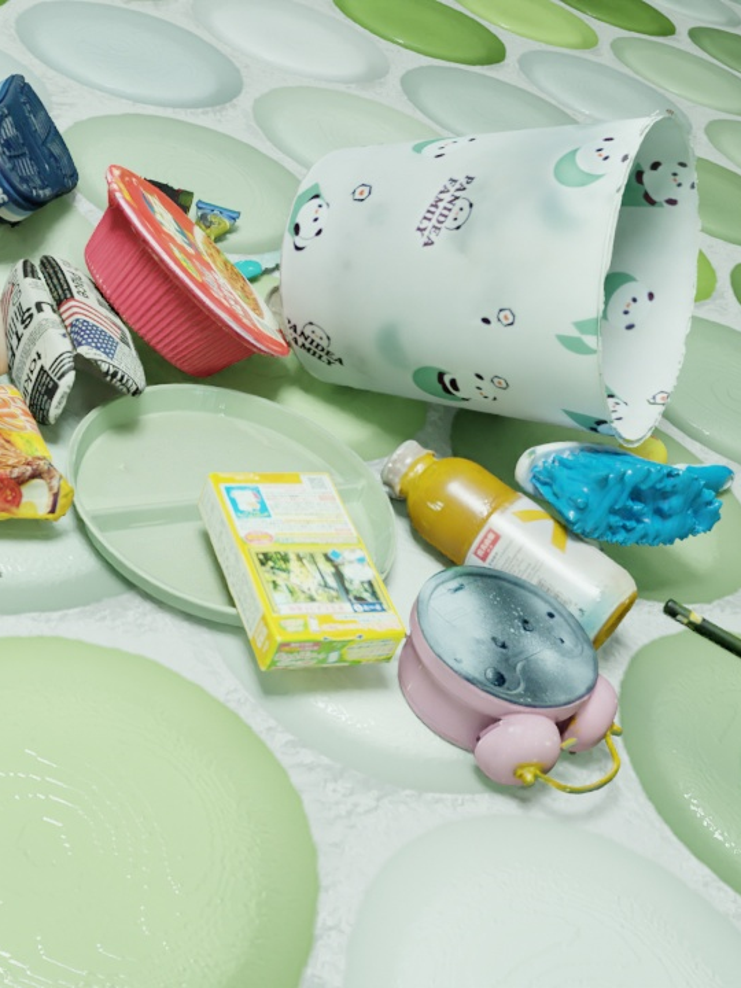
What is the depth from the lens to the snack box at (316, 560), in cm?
77.2
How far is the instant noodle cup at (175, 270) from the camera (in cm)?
94.3
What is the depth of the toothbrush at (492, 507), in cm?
93.1
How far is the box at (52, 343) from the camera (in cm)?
89.4
